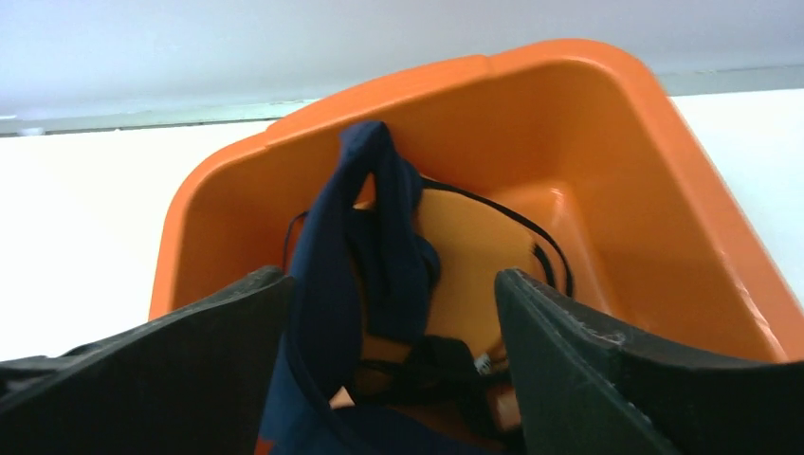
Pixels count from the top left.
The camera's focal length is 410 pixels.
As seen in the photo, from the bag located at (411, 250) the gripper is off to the left.
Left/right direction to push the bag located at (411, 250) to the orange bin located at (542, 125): right.
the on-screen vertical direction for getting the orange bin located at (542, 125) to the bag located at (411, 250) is down
